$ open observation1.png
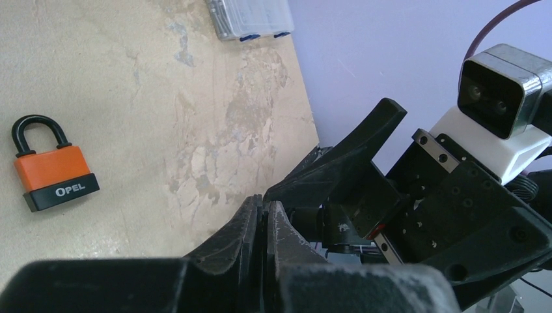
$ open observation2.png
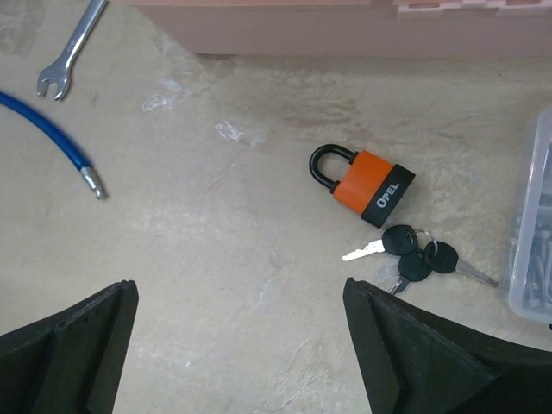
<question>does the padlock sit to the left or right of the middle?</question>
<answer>right</answer>
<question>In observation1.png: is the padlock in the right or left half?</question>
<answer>left</answer>
